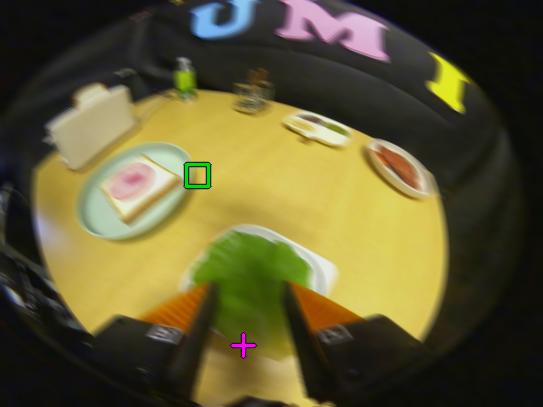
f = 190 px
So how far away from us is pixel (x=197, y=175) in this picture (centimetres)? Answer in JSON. {"estimate_cm": 28.3}
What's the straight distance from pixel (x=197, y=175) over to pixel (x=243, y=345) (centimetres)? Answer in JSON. {"estimate_cm": 27.8}
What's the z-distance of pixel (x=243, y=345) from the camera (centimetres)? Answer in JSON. {"estimate_cm": 11.8}
